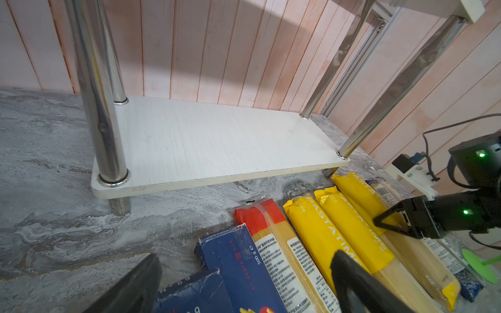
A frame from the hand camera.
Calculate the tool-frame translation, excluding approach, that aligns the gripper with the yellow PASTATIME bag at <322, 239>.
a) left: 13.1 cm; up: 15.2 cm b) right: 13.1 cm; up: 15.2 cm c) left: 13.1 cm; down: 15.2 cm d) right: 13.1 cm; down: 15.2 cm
d)
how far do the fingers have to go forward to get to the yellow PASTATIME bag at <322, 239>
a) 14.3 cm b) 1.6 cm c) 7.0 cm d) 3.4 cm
a)
